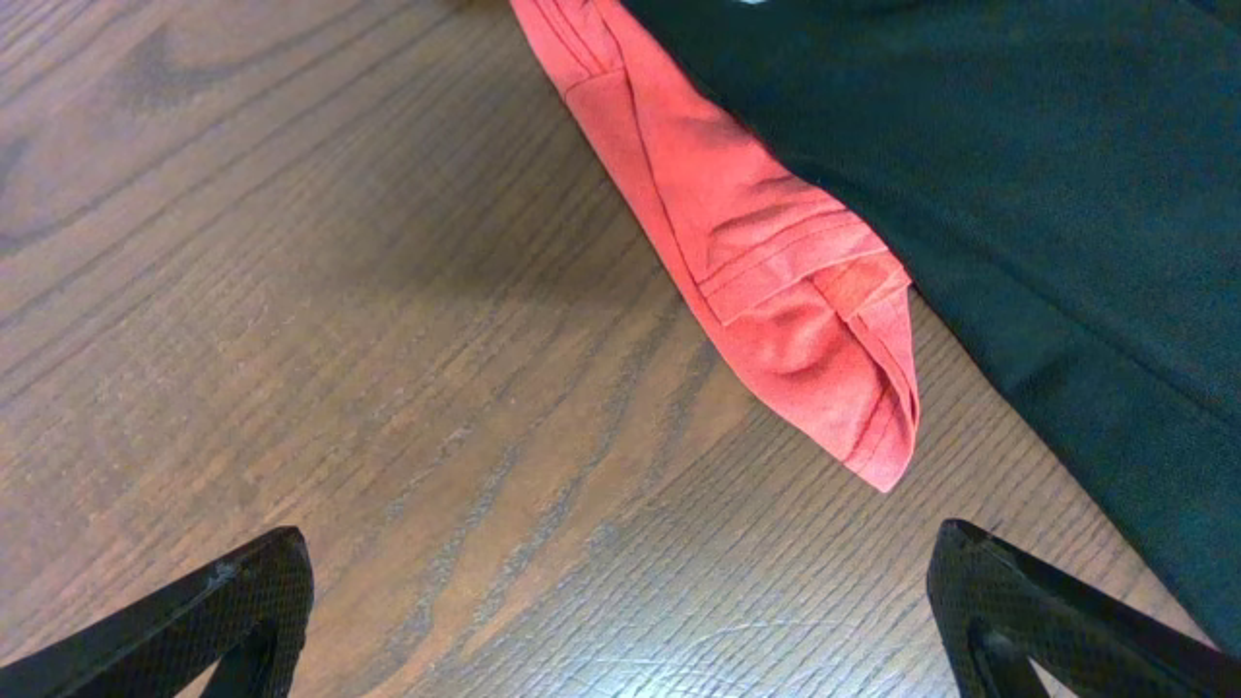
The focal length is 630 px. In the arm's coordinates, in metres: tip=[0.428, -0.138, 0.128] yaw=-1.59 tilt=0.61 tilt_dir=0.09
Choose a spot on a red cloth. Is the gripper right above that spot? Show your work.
Red cloth: pixel (776, 291)
Where the gripper would land: (642, 508)
Offset right in the picture: about 0.047 m
Offset up in the picture: about 0.074 m
Picture right, in the arm's axes = (cos(yaw), sin(yaw)) = (cos(-1.59), sin(-1.59)) = (-0.019, -1.000)
Picture up, in the arm's axes = (-sin(yaw), cos(yaw)) = (1.000, -0.019)
Move = offset right * picture right + offset up * picture up = 0.047 * (-0.019, -1.000) + 0.074 * (1.000, -0.019) = (0.073, -0.048) m
New position = tip + move = (0.428, -0.138) + (0.073, -0.048) = (0.501, -0.186) m
Length of the move = sqrt(0.073^2 + (-0.048)^2) = 0.087 m
Lined up (within 0.02 m)? 0.087 >= 0.02, so no
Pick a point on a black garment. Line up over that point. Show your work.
Black garment: pixel (1009, 194)
Where the gripper would land: (642, 508)
Offset right in the picture: about 0.132 m
Offset up in the picture: about 0.112 m
Picture right, in the arm's axes = (cos(yaw), sin(yaw)) = (cos(-1.59), sin(-1.59)) = (-0.019, -1.000)
Picture up, in the arm's axes = (-sin(yaw), cos(yaw)) = (1.000, -0.019)
Move = offset right * picture right + offset up * picture up = 0.132 * (-0.019, -1.000) + 0.112 * (1.000, -0.019) = (0.109, -0.134) m
New position = tip + move = (0.428, -0.138) + (0.109, -0.134) = (0.537, -0.272) m
Length of the move = sqrt(0.109^2 + (-0.134)^2) = 0.173 m
Lined up to begin with (within 0.02 m)? 0.173 >= 0.02, so no
